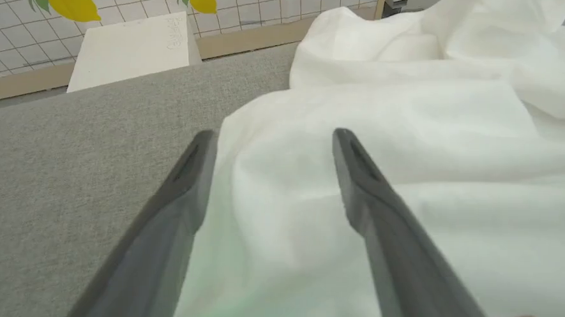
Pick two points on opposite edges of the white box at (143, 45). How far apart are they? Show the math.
True size ≈ 23.4 cm
Endpoints: (76, 61), (192, 35)
Apparent size = √((192 − 76)² + (61 − 35)²) = 119 px
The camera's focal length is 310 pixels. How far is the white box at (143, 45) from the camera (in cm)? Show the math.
Distance from the camera = focal length × true size / apparent size = 310 × 23.4 / 119 = 61.0 cm
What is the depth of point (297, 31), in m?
0.794
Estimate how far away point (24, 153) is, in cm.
18.5
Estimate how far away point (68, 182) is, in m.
0.166
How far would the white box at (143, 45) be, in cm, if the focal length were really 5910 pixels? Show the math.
Distance from the camera = focal length × true size / apparent size = 5910 × 23.4 / 119 = 1162.1 cm
